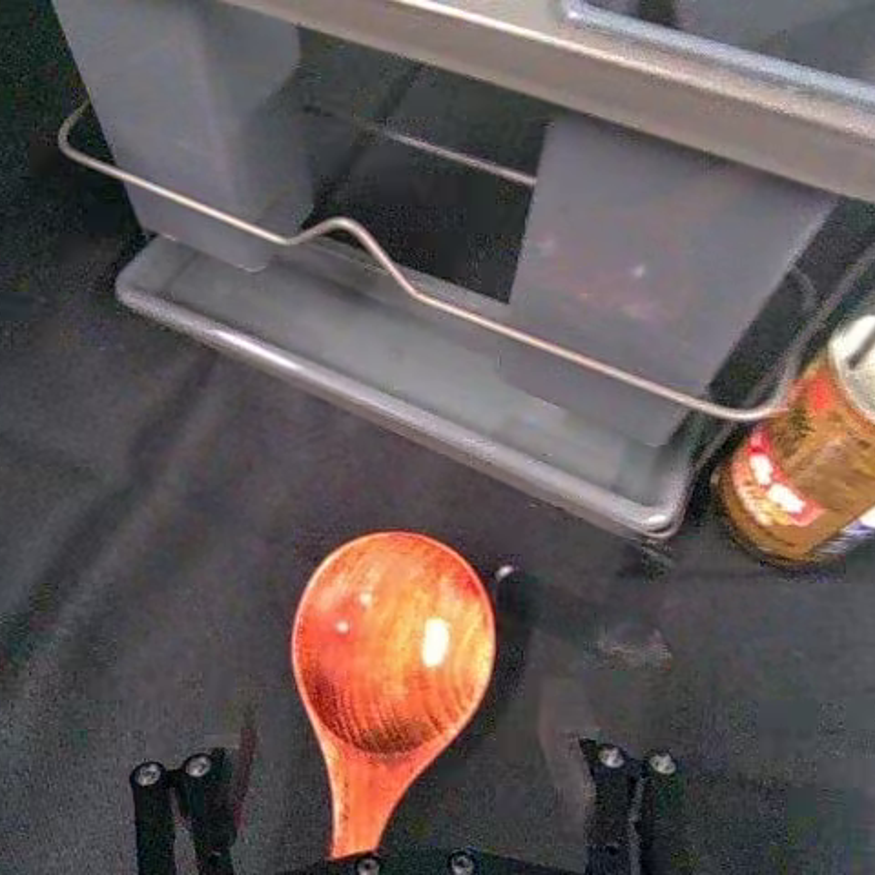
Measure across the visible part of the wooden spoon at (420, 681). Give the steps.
Real size ≈ 5.7 cm
Edge pixels: (304, 705), (490, 668)
Size in pixels = √((490 − 304)² + (705 − 668)²) = 190 px
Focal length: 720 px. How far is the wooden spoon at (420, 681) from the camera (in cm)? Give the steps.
Depth = focal length × real size ÷ size in pixels = 720 × 5.7 ÷ 190 = 21.6 cm
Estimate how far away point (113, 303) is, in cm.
32.4
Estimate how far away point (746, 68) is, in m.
0.13
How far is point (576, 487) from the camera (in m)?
0.25
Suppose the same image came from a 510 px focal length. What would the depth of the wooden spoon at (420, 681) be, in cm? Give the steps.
Depth = focal length × real size ÷ size in pixels = 510 × 5.7 ÷ 190 = 15.3 cm
